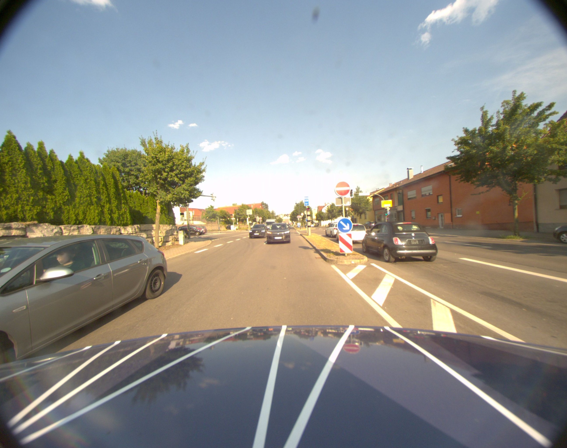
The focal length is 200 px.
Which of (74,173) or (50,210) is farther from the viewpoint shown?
(74,173)

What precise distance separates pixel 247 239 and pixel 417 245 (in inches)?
683

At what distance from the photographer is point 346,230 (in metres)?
7.67

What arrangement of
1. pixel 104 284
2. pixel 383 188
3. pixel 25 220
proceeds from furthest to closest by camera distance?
pixel 383 188
pixel 25 220
pixel 104 284

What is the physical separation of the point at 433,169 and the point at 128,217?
39339 mm

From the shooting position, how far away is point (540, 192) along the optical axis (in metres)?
14.6

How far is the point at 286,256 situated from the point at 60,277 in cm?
783

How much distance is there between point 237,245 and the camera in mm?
16336

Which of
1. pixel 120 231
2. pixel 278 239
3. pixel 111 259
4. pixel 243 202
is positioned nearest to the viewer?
pixel 111 259

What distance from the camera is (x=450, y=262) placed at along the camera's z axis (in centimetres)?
738

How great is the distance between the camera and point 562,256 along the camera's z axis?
7770 mm

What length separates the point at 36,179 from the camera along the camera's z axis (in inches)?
274

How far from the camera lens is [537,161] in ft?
36.5

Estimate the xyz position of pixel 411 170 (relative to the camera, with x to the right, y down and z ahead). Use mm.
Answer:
(22642, -9905, 35604)

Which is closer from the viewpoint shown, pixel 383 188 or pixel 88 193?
pixel 88 193

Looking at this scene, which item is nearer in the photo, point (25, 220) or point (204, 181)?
point (25, 220)

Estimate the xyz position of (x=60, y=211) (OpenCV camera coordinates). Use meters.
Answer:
(-8.56, -0.54, 7.59)

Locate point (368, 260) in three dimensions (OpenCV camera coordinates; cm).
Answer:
(350, 143, 829)

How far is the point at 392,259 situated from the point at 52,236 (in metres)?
11.9

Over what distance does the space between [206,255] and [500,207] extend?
89.5ft

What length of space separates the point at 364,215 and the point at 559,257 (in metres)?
45.0

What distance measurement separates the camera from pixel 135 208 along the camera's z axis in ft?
47.5

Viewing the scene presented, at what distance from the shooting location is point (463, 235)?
17.3 meters
